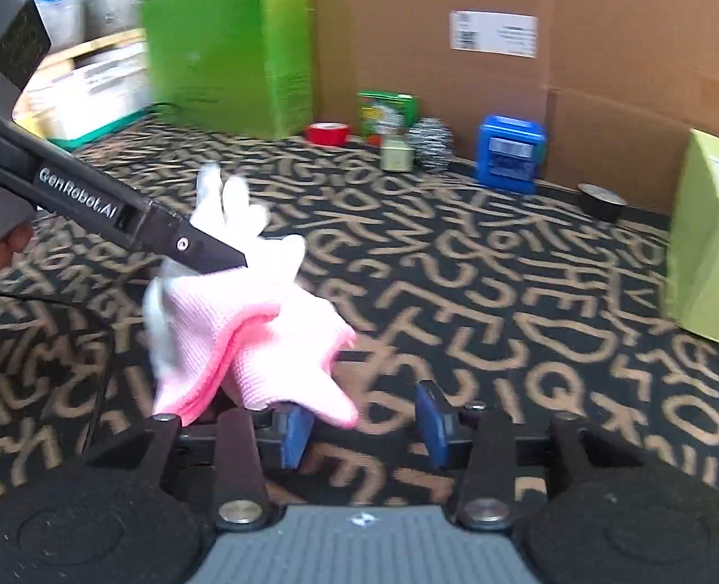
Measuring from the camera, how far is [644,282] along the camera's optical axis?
0.236 meters

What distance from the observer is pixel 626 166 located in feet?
1.022

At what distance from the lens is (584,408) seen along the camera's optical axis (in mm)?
167

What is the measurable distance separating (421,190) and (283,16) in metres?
0.252

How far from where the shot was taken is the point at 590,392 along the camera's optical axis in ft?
0.570

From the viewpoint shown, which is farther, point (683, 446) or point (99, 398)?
point (99, 398)

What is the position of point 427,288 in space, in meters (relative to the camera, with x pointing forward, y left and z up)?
(0.239, -0.039, 0.002)

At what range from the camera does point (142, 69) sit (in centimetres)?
64.7

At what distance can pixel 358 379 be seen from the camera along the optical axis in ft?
0.622

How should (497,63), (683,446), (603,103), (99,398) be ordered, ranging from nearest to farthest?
1. (683,446)
2. (99,398)
3. (603,103)
4. (497,63)

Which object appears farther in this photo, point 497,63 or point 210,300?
point 497,63

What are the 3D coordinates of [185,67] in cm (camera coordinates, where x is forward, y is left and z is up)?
(45.9, 23.2, 29.8)

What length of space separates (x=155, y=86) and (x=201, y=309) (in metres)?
0.550

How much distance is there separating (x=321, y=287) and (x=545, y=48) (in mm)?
286

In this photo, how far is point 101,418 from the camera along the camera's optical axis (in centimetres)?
16.5

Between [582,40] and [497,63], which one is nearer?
[582,40]

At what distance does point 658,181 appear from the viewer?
299 millimetres

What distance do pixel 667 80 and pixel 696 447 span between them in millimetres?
291

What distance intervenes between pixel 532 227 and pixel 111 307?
29.9 cm

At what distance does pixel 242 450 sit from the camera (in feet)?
0.245

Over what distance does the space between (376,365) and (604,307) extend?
0.470 feet

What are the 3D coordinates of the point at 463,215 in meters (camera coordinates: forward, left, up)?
(0.305, -0.079, 0.058)

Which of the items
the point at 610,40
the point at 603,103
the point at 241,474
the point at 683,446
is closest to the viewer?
the point at 241,474
